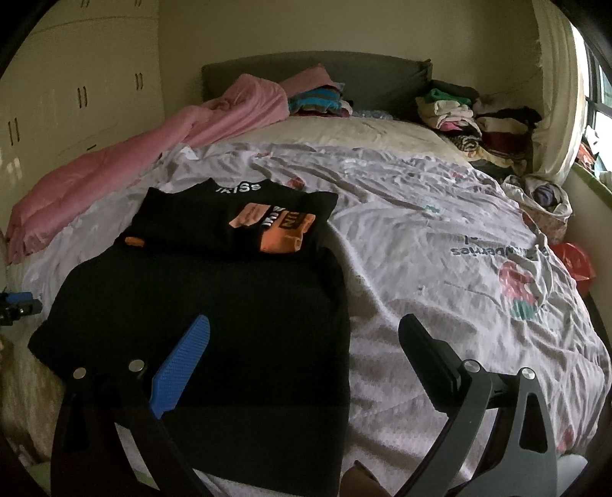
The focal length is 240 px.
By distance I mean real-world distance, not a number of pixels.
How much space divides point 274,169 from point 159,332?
46.0 cm

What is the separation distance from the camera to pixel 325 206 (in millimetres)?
367

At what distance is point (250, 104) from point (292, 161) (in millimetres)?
810

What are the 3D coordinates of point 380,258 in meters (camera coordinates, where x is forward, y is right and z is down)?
(0.297, 0.100, 0.010)

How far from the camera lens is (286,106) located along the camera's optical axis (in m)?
1.358

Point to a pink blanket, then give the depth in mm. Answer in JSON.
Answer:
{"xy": [114, 172], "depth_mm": 545}

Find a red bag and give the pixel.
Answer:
(577,264)

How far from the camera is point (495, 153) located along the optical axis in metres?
1.127

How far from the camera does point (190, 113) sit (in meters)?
0.877

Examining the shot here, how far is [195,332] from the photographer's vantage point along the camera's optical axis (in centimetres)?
9.6

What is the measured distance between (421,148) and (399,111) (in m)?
1.117

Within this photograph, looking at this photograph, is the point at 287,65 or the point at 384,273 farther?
the point at 287,65

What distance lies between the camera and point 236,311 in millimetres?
218

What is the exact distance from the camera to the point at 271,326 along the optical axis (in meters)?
0.204

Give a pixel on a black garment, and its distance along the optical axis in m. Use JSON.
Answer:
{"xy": [214, 306], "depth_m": 0.222}

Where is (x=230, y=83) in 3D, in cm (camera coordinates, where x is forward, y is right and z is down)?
(171.7, -69.4, -157.8)

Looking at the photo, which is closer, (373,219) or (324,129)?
(373,219)

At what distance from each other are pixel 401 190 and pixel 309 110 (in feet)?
4.443

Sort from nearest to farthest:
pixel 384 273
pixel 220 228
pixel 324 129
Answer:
1. pixel 384 273
2. pixel 220 228
3. pixel 324 129

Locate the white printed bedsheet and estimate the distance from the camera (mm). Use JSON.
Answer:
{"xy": [440, 237], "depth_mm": 326}

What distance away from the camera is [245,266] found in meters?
0.278
